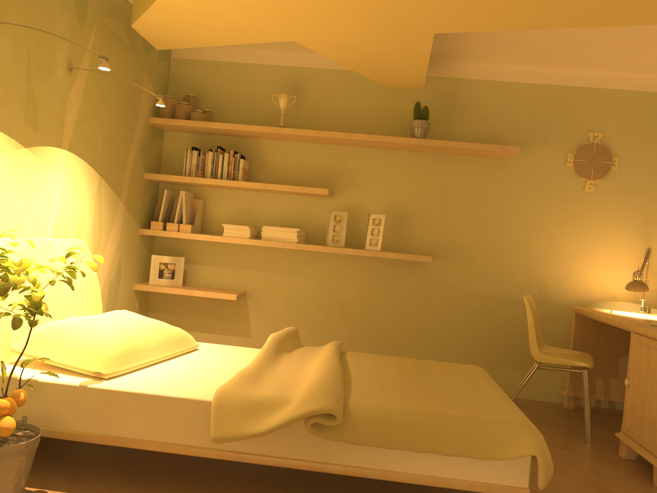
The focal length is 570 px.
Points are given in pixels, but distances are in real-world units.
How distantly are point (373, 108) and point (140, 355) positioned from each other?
259cm

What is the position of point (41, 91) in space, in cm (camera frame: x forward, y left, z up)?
(277, 140, 75)

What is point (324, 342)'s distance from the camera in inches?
168

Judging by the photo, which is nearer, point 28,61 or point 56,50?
point 28,61

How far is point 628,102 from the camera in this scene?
4.10 meters

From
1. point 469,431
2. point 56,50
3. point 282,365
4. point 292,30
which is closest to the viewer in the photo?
point 469,431

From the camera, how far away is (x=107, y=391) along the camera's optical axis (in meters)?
2.14

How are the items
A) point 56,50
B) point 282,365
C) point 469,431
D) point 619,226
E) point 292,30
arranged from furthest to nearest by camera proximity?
point 619,226 → point 292,30 → point 56,50 → point 282,365 → point 469,431

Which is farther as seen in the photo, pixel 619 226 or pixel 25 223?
pixel 619 226

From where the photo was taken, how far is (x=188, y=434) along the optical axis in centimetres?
212

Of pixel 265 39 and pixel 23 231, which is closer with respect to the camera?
pixel 23 231

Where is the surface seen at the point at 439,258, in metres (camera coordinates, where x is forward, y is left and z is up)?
(4.20, -0.82, -0.09)

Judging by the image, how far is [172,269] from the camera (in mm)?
4168

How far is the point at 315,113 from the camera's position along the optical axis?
14.0ft

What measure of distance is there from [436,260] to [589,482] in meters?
1.88

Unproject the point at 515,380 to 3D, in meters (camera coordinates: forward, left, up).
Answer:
(4.16, -1.37, -0.98)

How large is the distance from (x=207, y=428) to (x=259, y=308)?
221cm

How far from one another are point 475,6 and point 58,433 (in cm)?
253

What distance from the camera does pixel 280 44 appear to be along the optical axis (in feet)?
13.6

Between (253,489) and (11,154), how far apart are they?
1.83 m

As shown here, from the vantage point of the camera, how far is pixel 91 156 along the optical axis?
3.31 meters

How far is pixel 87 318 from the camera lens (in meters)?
2.56

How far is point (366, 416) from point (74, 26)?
8.21ft
